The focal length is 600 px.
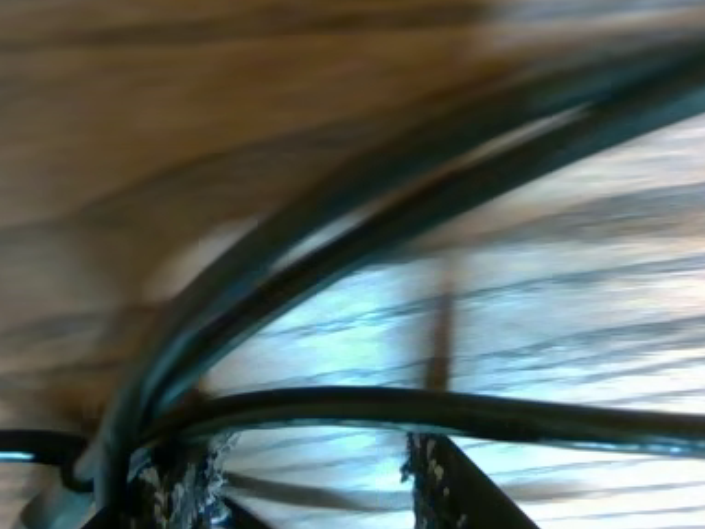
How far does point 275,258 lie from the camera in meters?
0.075

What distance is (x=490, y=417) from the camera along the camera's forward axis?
0.092 m

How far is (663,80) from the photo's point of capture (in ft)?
0.207

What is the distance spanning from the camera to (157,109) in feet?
0.210

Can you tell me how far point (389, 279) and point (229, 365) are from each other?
0.090ft

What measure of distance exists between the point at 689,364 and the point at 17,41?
9.5 centimetres

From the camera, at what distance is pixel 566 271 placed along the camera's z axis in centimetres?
7.8

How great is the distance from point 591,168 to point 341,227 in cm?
2.9

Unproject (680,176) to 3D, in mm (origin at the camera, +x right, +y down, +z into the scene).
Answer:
(37, -10, 70)

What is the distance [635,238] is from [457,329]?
0.025 metres

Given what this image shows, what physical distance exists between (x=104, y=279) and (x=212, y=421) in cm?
2.8

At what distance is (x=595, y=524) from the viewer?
11.1 centimetres

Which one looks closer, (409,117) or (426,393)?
(409,117)

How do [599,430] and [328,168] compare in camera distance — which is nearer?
[328,168]

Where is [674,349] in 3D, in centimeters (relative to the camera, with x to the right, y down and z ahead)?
(4.5, 1.2, 8.6)

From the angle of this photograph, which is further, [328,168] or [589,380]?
[589,380]

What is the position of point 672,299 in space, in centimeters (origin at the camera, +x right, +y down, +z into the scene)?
(4.2, 0.5, 8.0)

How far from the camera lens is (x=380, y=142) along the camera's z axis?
67 millimetres

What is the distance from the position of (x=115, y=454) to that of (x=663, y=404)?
84 millimetres

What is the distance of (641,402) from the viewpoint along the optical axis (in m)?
0.092

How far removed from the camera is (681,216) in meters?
0.073
